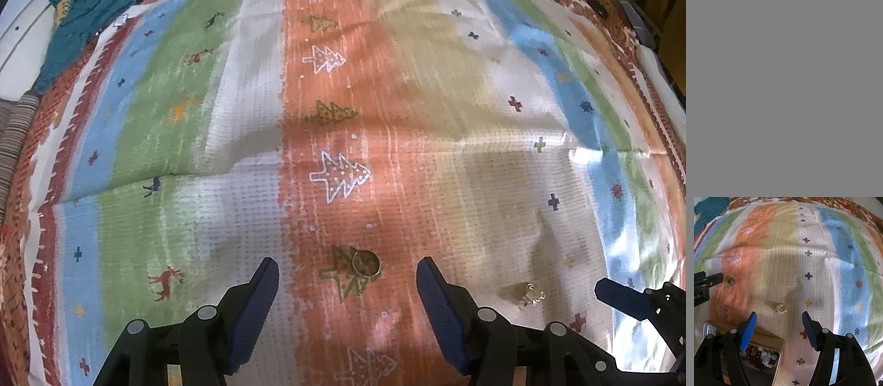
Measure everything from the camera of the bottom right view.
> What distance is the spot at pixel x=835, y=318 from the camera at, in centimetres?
Looks like 15.1 centimetres.
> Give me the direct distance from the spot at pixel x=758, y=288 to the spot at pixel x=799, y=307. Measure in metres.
0.091 metres
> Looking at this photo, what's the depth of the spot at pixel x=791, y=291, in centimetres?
About 17.4 centimetres from the camera.
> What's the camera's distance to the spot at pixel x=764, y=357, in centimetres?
The depth is 13.2 centimetres.
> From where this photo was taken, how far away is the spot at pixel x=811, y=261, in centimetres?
About 18.9 centimetres from the camera.
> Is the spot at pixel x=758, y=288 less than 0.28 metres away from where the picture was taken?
yep
